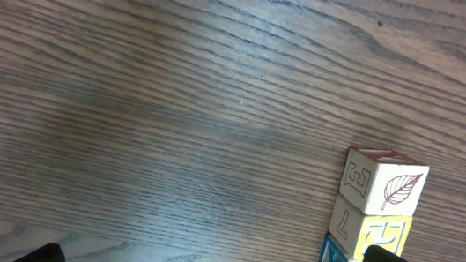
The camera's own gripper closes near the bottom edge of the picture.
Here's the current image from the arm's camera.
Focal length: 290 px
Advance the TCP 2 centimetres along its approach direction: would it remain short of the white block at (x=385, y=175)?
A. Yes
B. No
A
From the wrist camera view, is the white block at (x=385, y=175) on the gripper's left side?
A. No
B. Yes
A
